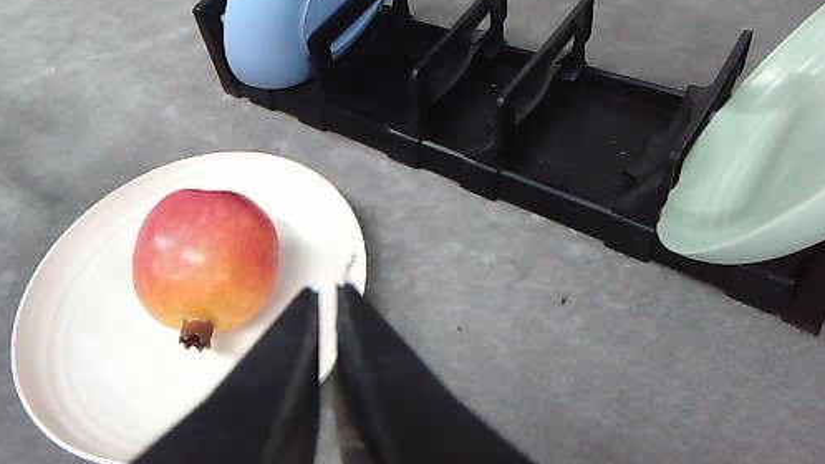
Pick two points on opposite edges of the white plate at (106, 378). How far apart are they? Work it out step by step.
True size ~ 19.9 cm
Edge pixels: (13, 371), (356, 223)
Size in the image = sqrt((356 - 13)**2 + (371 - 223)**2) = 374 px
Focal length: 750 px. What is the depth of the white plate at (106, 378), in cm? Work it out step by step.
Depth = focal length * true size / size in the image = 750 * 19.9 / 374 = 39.9 cm
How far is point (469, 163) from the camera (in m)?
0.445
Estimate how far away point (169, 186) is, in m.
0.482
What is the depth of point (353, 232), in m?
0.428
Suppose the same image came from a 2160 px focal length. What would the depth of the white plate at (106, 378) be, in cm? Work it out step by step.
Depth = focal length * true size / size in the image = 2160 * 19.9 / 374 = 114.9 cm
